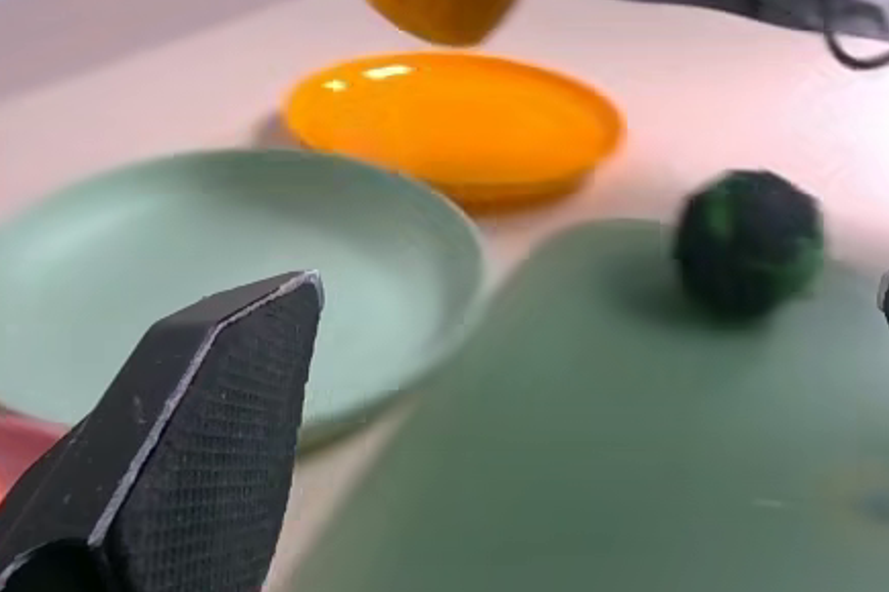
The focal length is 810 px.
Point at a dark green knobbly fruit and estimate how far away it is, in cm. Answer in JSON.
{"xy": [749, 237], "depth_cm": 31.5}
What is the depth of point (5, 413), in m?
0.24
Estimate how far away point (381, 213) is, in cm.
37.2
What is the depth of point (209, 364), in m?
0.07
